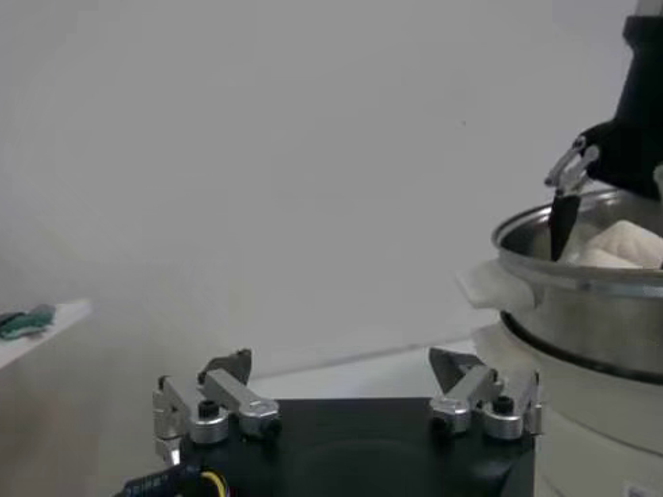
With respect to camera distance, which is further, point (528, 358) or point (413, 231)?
point (413, 231)

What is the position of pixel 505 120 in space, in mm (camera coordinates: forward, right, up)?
(632, 245, 180)

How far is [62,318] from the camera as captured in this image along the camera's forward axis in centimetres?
52.7

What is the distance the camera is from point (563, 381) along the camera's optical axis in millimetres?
319

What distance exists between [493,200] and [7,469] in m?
0.927

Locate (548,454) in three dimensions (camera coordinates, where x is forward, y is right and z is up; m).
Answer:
(0.361, 0.175, -0.166)

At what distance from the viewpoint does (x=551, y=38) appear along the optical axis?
607 millimetres

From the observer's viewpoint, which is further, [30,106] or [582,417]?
[30,106]

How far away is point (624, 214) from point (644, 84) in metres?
0.219

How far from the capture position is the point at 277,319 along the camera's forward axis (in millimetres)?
696

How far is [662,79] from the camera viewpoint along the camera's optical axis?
0.965ft

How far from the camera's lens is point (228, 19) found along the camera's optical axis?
59.2cm

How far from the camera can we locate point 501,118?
63.1cm

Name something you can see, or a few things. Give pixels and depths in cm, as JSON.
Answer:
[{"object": "steamer", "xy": [612, 318], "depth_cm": 27.6}]

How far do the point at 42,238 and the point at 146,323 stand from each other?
20.1 centimetres

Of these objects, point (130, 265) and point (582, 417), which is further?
point (130, 265)

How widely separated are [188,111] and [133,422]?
1.687 feet

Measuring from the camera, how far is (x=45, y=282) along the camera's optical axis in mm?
670
